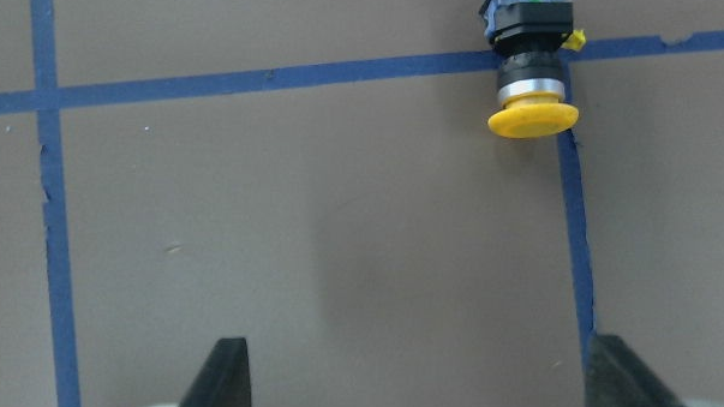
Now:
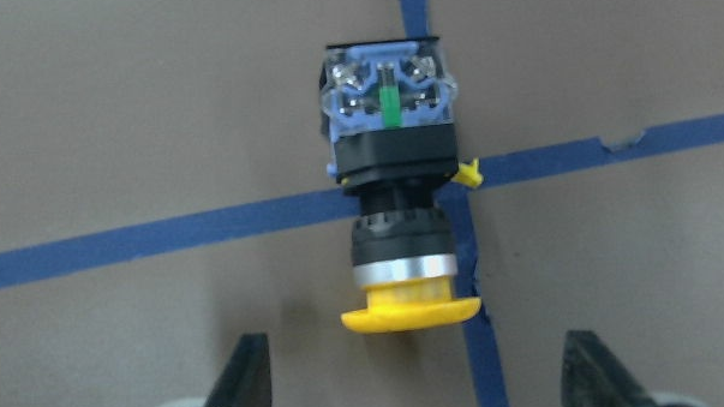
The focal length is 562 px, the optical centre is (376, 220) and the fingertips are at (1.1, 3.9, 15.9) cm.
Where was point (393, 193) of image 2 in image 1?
[531, 42]
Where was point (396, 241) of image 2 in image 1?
[531, 69]
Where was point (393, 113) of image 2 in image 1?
out of view
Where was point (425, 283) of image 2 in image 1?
[545, 96]
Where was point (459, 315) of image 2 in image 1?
[567, 114]
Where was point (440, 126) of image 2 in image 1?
[563, 3]
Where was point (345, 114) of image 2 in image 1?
out of view
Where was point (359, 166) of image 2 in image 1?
[511, 24]
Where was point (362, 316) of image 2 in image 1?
[505, 113]
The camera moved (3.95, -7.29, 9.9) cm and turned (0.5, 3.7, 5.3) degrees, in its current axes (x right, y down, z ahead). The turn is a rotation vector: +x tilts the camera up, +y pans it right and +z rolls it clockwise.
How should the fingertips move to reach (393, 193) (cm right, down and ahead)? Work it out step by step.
Match in image 1: (531, 42)
Lens distortion: small
Without the rotation = (531, 42) rotated by (-0.5, -3.7, -5.3) degrees = (476, 38)
Disparity in y = 38 − 193 = -155 px
Pixels from centre = 38 − 220 = -182 px
Depth = (focal length × move down − pixels from centre × move ahead) ÷ disparity = (562 × (-7.29) − (-182) × 9.9) ÷ (-155) = (-4096.98 − (-1801.8)) ÷ (-155) = -2295.18 ÷ (-155) = 14.8 cm
Right of the camera = (x − centre x) × depth ÷ focal length = (393 − 376) × 14.8 ÷ 562 = 0.4 cm
Down from the camera = (y − centre y) × depth ÷ focal length = (193 − 220) × 14.8 ÷ 562 = -0.7 cm
Offset = (right, down, depth) − fingertips = (0.4, -0.7, 14.8) − (1.1, 3.9, 15.9) = (-0.7, -4.6, -1.1) cm
Between the fingers? no
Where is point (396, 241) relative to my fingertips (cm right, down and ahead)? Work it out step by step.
Match in image 1: (531, 69)
Lens distortion: small
Without the rotation = (531, 69) rotated by (-0.5, -3.7, -5.3) degrees = (478, 65)
Disparity in y = 65 − 241 = -176 px
Pixels from centre = 65 − 220 = -155 px
Depth = (focal length × move down − pixels from centre × move ahead) ÷ disparity = (562 × (-7.29) − (-155) × 9.9) ÷ (-176) = (-4096.98 − (-1534.5)) ÷ (-176) = -2562.48 ÷ (-176) = 14.6 cm
Right of the camera = (x − centre x) × depth ÷ focal length = (396 − 376) × 14.6 ÷ 562 = 0.5 cm
Down from the camera = (y − centre y) × depth ÷ focal length = (241 − 220) × 14.6 ÷ 562 = 0.5 cm
Offset = (right, down, depth) − fingertips = (0.5, 0.5, 14.6) − (1.1, 3.9, 15.9) = (-0.6, -3.4, -1.3) cm
Between the fingers? no
